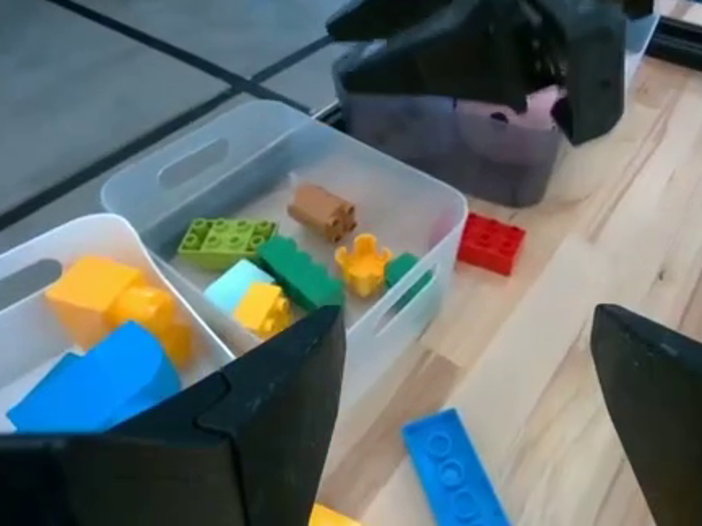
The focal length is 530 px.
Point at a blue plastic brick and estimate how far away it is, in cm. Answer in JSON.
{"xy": [452, 476], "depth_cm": 27.4}
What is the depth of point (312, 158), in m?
0.41
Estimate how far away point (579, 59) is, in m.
0.17
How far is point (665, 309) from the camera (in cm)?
36.2
